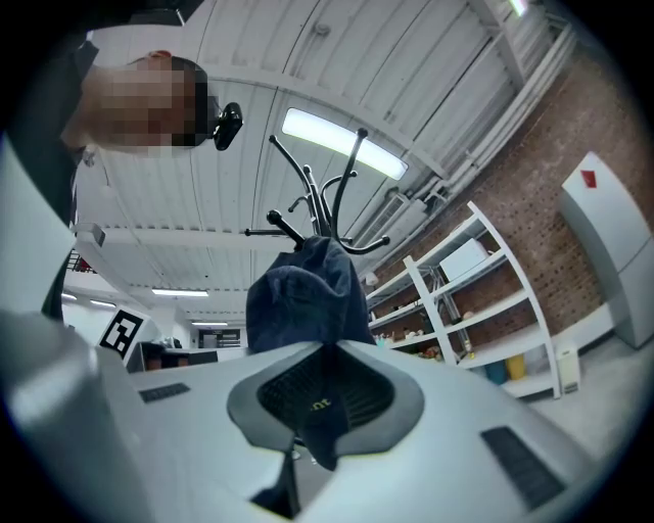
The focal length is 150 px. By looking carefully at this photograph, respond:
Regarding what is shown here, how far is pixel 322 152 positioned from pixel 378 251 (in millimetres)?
1898

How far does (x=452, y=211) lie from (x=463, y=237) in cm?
73.4

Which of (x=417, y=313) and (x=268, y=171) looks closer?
(x=268, y=171)

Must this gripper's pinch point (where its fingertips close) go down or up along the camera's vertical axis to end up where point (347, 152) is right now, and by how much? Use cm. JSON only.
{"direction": "up", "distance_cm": 97.4}

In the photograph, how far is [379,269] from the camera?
313.4 cm

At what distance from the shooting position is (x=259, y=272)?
3081 millimetres

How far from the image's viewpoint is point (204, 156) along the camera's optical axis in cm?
108.4

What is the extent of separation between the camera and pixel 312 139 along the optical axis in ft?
3.15

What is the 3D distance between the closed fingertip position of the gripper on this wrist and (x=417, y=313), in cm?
258.7

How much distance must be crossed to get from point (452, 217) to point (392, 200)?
0.94 m

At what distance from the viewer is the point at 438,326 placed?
1395 mm

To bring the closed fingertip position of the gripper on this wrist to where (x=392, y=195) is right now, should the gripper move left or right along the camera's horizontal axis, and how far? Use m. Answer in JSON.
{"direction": "right", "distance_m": 0.710}

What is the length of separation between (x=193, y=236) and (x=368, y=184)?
2484mm

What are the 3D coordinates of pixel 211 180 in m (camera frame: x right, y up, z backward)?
(-1.278, 0.920, -1.309)

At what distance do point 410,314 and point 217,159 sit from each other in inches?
128.55

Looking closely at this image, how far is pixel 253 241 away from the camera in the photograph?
213.4cm

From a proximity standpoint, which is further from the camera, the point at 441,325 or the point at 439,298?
the point at 439,298

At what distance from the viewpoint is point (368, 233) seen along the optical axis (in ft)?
7.72

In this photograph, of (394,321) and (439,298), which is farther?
(394,321)

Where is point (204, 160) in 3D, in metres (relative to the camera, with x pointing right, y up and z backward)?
(-1.238, 1.042, -1.118)

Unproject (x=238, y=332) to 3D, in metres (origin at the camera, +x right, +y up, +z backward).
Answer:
(-2.787, -2.075, -4.149)

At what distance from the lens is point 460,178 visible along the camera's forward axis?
1.45 m

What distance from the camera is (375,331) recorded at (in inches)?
115.02

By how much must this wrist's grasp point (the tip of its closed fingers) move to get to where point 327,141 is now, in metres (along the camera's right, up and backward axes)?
(-0.006, 0.998, -0.888)

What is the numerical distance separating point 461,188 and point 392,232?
1185mm

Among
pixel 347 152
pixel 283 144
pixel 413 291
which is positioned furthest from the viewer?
pixel 413 291

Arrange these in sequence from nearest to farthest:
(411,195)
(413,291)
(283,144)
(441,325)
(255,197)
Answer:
(283,144) → (441,325) → (255,197) → (411,195) → (413,291)
